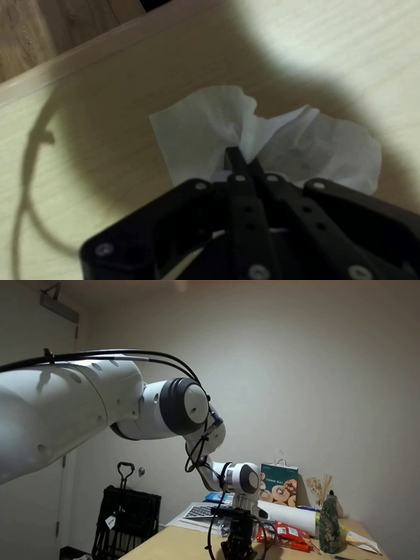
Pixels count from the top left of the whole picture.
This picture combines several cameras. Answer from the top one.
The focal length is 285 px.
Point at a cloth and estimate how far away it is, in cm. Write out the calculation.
Location: (192, 132)
Edges: (154, 134), (379, 143)
Apparent size = √((379 − 154)² + (143 − 134)²) = 225 px
Real size ≈ 13.4 cm
Depth = focal length × real size ÷ apparent size = 285 × 13.4 ÷ 225 = 17.0 cm
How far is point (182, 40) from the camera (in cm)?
19.2
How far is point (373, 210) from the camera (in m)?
0.10
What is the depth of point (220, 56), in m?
0.19
